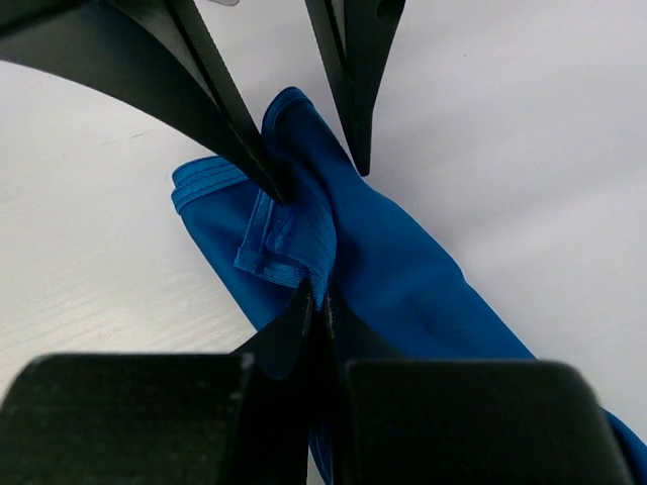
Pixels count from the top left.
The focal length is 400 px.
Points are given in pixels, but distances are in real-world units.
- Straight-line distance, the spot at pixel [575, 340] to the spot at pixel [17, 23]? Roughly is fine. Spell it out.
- nineteen centimetres
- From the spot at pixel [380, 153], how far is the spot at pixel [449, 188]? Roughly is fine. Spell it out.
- four centimetres
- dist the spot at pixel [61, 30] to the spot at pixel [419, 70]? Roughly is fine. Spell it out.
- eighteen centimetres
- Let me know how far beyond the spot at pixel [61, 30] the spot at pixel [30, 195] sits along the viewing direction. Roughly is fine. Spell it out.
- twelve centimetres
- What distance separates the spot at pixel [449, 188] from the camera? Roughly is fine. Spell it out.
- eighteen centimetres
